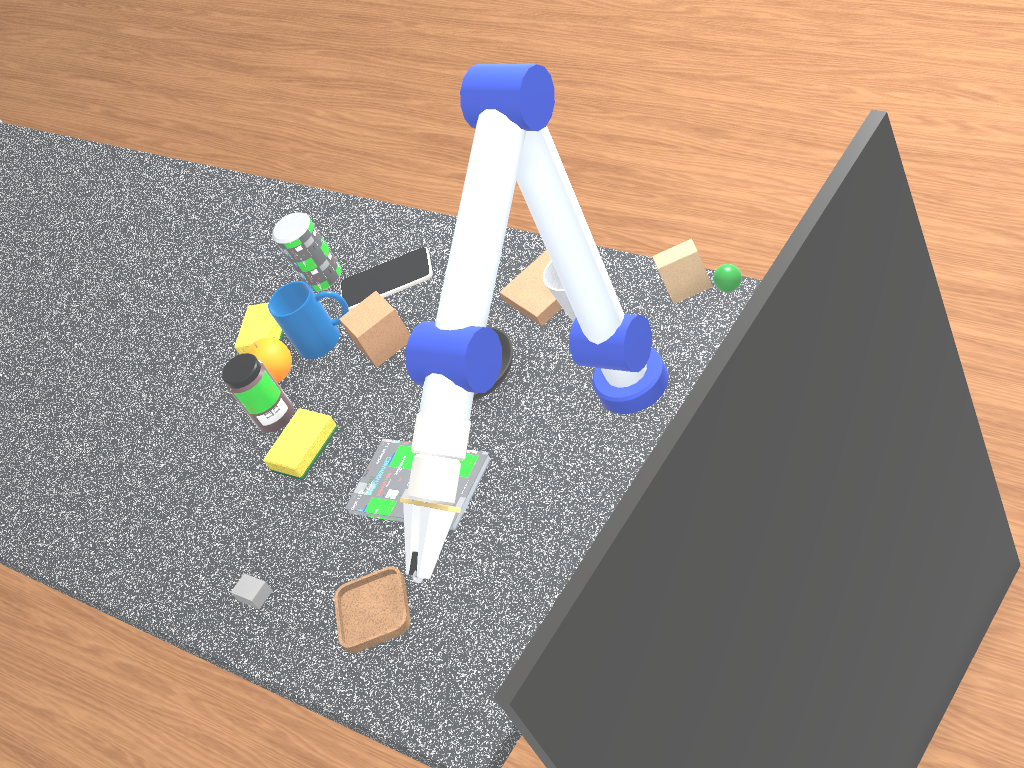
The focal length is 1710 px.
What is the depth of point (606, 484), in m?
2.262
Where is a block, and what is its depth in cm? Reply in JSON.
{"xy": [251, 591], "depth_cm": 235.0}
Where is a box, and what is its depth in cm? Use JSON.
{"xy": [682, 271], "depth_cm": 239.0}
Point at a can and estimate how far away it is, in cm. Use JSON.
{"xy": [307, 251], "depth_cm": 268.4}
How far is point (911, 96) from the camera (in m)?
3.417
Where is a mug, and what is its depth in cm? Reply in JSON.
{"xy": [306, 318], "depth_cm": 259.1}
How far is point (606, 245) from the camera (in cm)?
347.4
